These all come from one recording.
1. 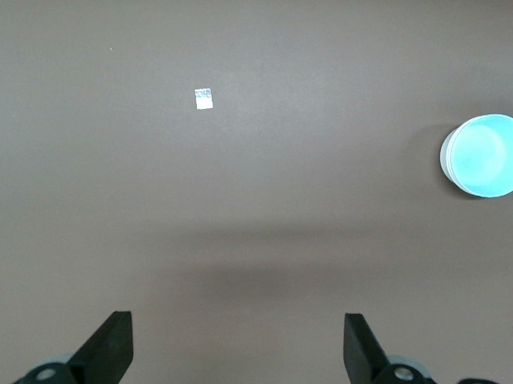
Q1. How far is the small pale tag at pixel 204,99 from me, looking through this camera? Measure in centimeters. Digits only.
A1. 55.1

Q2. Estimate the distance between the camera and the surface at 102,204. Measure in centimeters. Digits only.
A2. 57.2

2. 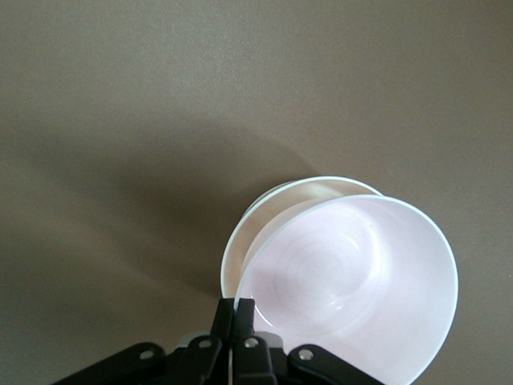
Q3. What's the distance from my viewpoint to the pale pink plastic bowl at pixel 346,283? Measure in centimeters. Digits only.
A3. 21.7

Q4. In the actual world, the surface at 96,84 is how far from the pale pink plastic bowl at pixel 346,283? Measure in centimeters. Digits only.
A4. 19.9

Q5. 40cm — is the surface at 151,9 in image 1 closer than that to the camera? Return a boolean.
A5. False

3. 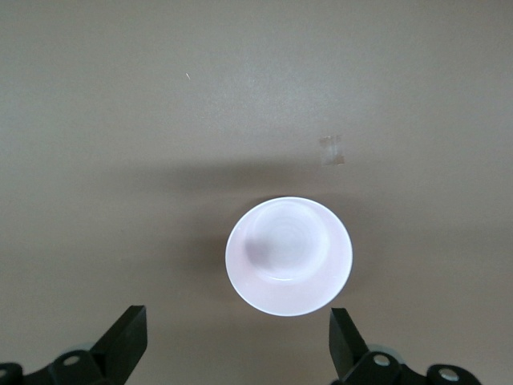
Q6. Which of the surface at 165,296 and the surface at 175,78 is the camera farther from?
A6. surface at 165,296

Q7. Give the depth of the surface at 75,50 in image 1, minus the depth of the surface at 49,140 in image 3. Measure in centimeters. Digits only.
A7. 23.7

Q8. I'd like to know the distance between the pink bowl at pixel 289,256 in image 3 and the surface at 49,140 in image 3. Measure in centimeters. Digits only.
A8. 27.2

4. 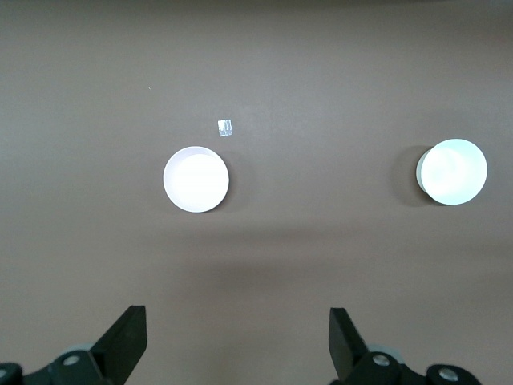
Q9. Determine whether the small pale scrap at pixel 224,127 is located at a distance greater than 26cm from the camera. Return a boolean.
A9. True

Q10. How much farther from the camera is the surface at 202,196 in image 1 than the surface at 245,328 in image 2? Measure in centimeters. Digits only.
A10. 43.6

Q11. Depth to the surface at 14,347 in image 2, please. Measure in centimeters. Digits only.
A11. 22.1

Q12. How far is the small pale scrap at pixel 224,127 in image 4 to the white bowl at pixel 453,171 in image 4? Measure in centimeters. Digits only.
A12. 44.3

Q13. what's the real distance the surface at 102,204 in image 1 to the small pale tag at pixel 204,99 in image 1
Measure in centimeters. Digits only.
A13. 23.3

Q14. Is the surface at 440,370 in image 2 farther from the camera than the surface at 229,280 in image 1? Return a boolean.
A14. False

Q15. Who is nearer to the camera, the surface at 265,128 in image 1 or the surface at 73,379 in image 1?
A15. surface at 73,379 in image 1

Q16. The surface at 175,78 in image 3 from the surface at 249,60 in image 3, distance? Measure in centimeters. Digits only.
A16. 7.3

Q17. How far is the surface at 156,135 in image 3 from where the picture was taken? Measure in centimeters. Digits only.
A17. 31.0

